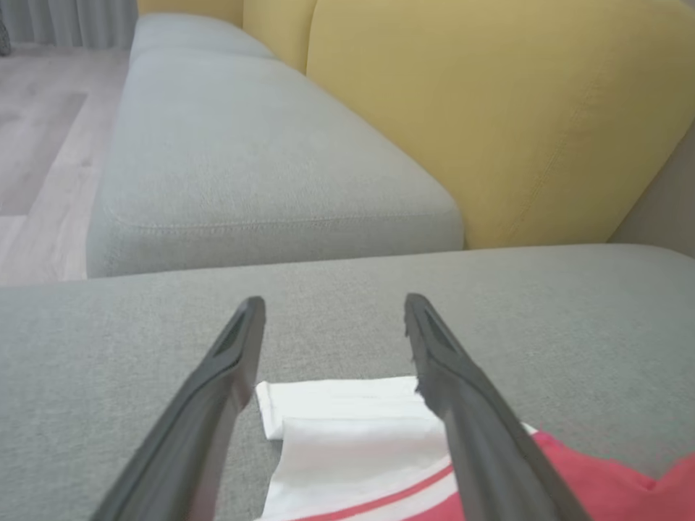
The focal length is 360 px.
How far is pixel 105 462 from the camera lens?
0.528ft

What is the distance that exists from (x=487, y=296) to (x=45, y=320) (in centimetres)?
35.3

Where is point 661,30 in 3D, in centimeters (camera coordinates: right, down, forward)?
(40.9, -30.0, 46.4)

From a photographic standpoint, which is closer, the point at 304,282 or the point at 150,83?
the point at 304,282

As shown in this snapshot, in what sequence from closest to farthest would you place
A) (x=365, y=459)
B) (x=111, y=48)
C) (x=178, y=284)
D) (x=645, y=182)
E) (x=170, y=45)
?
(x=365, y=459), (x=178, y=284), (x=645, y=182), (x=170, y=45), (x=111, y=48)

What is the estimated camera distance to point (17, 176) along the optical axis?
3.361 feet

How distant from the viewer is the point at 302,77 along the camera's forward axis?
1159mm

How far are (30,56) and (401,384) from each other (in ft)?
10.407

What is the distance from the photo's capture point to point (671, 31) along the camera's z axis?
1.541 ft

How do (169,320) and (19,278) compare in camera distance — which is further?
(19,278)

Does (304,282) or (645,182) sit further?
(645,182)

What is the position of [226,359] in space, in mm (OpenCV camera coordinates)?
(-27, 22, 77)

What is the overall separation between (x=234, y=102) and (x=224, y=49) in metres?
0.847

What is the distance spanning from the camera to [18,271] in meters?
0.734

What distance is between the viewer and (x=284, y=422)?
0.184 metres

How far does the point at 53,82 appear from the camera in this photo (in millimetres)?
1801

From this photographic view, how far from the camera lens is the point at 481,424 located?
0.213ft

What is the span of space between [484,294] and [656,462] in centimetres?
16.6

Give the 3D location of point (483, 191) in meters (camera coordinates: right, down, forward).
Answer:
(0.236, -0.120, 0.630)

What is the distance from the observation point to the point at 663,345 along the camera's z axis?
31.7cm

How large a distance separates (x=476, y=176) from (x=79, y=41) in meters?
3.424

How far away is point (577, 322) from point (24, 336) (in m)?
0.430

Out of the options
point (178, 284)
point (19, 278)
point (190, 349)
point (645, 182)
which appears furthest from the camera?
point (19, 278)
